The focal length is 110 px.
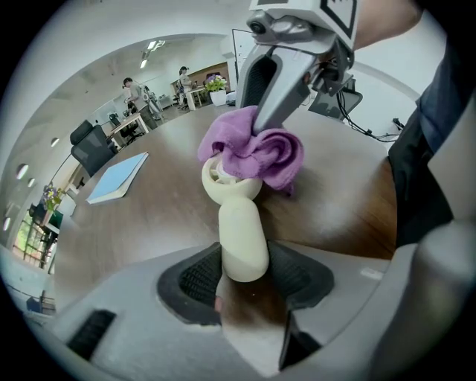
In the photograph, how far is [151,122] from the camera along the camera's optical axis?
2430mm

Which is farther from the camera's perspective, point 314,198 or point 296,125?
point 296,125

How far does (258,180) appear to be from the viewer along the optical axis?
0.122 m

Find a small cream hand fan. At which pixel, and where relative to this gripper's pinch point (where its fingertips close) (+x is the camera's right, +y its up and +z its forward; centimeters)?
(242,239), offset (-0.8, 1.1, -2.3)

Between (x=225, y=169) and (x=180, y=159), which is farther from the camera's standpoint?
(x=180, y=159)

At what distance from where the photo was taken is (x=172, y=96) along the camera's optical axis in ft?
13.099

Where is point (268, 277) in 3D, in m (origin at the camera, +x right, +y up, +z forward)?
(0.029, -0.100, 0.102)

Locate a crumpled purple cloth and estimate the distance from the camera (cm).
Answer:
[260, 153], 10.8 cm

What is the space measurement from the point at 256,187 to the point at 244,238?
56 millimetres

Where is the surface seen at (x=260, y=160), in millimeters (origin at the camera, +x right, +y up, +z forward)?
(17, 26, 106)

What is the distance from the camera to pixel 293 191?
0.145 meters

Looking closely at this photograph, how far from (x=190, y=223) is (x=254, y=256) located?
9.2 cm

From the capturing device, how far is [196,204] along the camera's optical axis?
14.8cm

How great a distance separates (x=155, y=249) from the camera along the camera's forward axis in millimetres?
111

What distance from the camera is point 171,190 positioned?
0.558 ft

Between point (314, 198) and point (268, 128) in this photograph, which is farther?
point (314, 198)

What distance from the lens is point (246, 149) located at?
111 millimetres

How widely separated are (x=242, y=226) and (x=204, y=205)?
2.94 inches

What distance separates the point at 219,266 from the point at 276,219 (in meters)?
0.078
